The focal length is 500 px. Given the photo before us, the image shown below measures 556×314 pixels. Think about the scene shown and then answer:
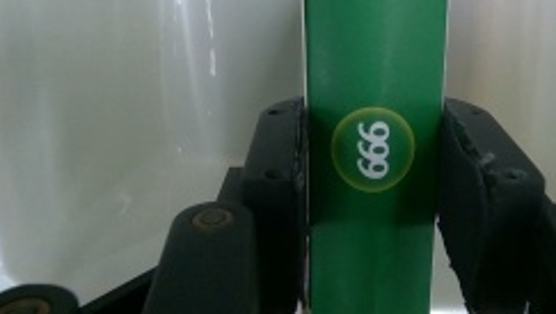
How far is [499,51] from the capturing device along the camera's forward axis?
0.708 ft

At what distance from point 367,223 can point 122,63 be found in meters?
0.16

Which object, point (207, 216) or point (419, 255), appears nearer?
point (207, 216)

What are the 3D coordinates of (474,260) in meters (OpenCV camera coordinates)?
(0.032, 0.017, 0.079)

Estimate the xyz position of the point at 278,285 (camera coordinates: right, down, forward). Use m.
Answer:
(0.000, 0.021, 0.083)

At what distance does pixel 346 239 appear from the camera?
98mm

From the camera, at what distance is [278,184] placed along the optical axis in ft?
0.25

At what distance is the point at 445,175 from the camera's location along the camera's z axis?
0.301ft

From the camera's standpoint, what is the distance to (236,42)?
239 mm

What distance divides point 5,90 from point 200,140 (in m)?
0.12

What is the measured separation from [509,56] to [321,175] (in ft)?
0.51

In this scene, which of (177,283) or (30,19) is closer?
(177,283)

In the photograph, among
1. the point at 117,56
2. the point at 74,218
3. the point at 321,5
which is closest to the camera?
the point at 321,5

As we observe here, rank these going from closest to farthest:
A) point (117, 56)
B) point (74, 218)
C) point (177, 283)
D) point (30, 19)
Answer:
point (177, 283)
point (30, 19)
point (74, 218)
point (117, 56)

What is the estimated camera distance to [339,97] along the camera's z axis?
90 mm

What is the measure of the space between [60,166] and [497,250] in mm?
134

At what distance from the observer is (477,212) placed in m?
0.08

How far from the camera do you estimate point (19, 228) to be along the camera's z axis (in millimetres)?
140

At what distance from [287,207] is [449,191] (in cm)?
3.2

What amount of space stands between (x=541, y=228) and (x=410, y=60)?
3.5 cm

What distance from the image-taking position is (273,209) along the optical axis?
3.07 inches

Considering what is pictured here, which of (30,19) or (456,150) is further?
(30,19)

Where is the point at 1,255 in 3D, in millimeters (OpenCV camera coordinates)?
(-69, 24, 135)
